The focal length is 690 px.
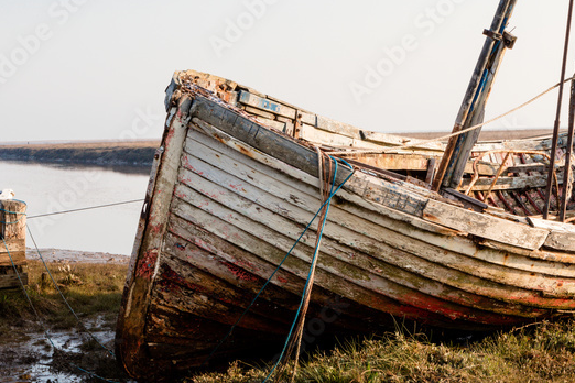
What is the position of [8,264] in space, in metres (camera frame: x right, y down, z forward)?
(-3.87, 1.03, 9.92)

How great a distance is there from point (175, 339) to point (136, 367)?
0.51 m

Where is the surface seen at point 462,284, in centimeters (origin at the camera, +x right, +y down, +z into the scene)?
(158, 84, 615)

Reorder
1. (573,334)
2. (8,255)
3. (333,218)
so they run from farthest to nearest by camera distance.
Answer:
(8,255) > (573,334) > (333,218)

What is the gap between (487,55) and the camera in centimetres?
718

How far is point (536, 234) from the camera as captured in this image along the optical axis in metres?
6.13

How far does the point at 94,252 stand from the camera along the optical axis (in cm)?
1637

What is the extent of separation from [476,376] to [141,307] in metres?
3.01

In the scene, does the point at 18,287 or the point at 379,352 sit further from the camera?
the point at 18,287

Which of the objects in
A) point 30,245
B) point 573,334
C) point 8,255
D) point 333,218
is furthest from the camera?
point 30,245

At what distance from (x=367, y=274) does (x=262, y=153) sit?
1.39 metres

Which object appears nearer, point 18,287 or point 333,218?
point 333,218

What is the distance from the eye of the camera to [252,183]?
19.3 feet

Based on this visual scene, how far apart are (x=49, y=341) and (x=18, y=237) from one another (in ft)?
5.73

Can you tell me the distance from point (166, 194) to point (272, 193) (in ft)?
3.19

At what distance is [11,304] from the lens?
982cm

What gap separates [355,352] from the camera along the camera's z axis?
5915 millimetres

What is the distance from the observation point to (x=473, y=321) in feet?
21.8

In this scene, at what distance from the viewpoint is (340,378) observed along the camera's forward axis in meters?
5.43

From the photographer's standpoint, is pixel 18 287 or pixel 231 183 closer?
pixel 231 183

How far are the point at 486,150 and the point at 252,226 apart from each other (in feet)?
18.0

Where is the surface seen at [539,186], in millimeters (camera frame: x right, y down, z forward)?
(3862, -77, 10381)

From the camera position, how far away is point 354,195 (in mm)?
5707
